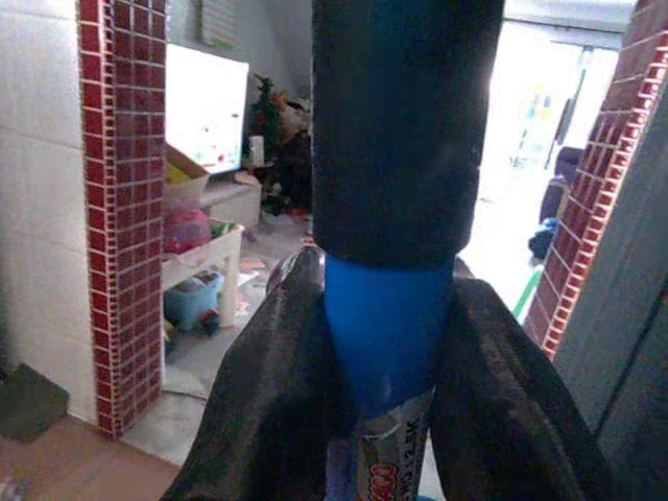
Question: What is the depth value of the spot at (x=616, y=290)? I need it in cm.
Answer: 60.3 centimetres from the camera.

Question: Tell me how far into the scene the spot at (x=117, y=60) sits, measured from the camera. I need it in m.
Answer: Estimated at 0.758 metres.

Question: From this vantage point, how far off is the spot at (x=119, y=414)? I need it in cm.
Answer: That's 98.3 centimetres.

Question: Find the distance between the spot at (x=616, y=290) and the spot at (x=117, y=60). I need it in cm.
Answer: It comes to 90.0 centimetres.

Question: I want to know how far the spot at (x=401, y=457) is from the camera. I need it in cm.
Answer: It's roughly 7.6 centimetres from the lens.

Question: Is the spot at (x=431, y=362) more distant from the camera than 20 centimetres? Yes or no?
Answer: No.

